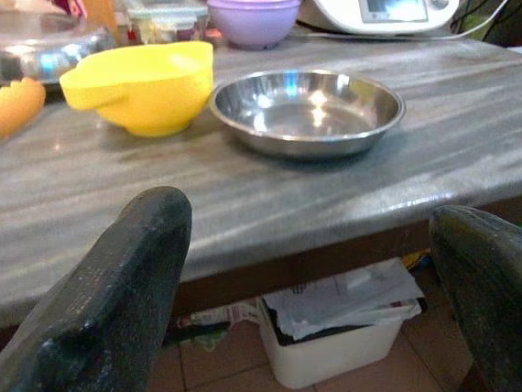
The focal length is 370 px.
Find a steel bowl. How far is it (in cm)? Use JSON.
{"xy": [306, 109], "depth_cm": 35.1}
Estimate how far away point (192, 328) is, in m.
0.93
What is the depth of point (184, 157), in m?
0.29
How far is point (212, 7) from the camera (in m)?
0.52
